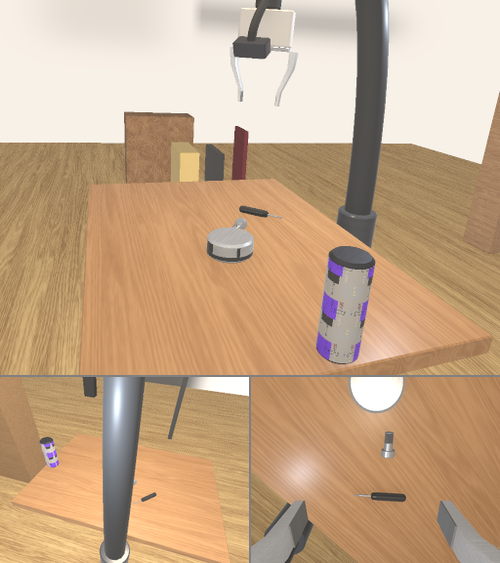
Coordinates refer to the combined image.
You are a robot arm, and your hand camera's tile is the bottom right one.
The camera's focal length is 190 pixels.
In the approach direction, what's the distance between the fingertips and the screwdriver in cm? Just the number.
=> 24.7
Determine how far the end effector tips are from the bolt. Use cm. Just the number.
=> 25.1
sideways offset the can vs gripper
Use cm.
=> right 0.7
Along the gripper's pointing direction, would the can lie beyond a 17 centimeters advance? (Y/N)
=> Y.
Could you tell me how far to the left or right the screwdriver is from the fingers in cm?
=> right 2.8
